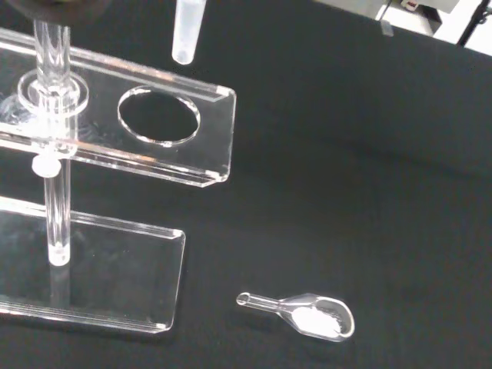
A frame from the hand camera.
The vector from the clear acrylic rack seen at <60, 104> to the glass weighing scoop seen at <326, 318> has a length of twenty-nine centimetres.
